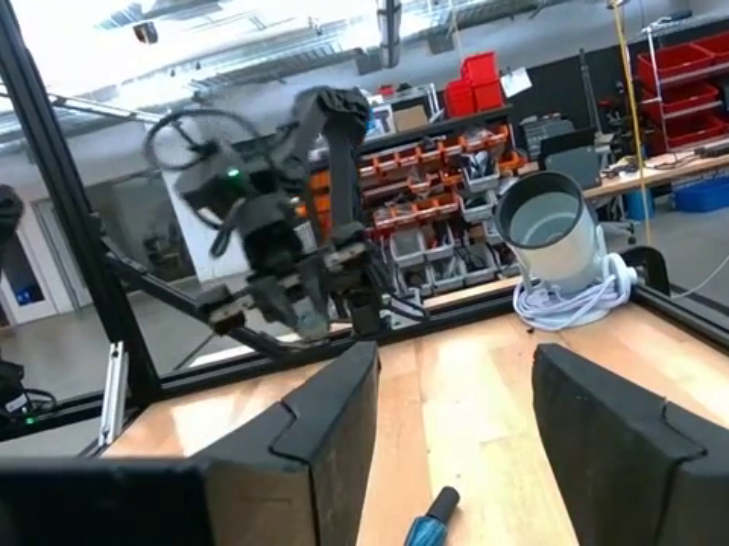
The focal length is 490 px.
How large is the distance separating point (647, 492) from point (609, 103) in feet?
17.147

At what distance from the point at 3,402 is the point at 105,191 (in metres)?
4.926

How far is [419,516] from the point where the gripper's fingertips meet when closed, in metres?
0.284

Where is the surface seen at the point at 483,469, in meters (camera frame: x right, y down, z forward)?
(0.099, 0.162, 0.397)

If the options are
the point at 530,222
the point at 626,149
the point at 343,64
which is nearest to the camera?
the point at 530,222

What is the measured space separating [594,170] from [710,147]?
0.690 metres

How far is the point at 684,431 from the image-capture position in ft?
0.201

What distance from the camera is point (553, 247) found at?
57.5cm

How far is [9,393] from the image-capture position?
32.00 inches

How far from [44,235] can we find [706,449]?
610.7cm

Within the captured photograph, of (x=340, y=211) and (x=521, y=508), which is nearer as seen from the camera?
(x=521, y=508)

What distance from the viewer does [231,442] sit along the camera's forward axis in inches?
2.55

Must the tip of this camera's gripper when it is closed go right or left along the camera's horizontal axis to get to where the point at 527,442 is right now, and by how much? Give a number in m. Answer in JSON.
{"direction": "right", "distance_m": 0.122}

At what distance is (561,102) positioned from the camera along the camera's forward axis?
4702mm

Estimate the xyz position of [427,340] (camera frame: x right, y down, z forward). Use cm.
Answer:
(9.3, 9.8, 71.1)

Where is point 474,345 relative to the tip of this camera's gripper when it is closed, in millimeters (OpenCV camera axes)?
(128, 77, 541)

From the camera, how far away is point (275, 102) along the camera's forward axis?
5.230 meters

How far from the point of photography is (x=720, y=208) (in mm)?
3723

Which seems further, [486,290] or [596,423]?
[486,290]

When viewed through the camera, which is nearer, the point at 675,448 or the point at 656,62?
the point at 675,448

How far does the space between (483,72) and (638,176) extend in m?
0.864

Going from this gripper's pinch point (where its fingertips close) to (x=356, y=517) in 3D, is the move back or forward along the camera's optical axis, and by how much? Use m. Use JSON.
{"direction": "back", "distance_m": 0.023}

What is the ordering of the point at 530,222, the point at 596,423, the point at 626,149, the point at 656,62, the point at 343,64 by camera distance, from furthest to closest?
the point at 343,64 > the point at 656,62 > the point at 626,149 > the point at 530,222 > the point at 596,423

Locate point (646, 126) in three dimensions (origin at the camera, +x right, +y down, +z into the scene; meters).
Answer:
(2.432, -1.267, 4.042)

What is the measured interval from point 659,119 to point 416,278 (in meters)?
2.979

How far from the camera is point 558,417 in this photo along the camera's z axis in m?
0.087

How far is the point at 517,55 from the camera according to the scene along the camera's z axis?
4.835 m
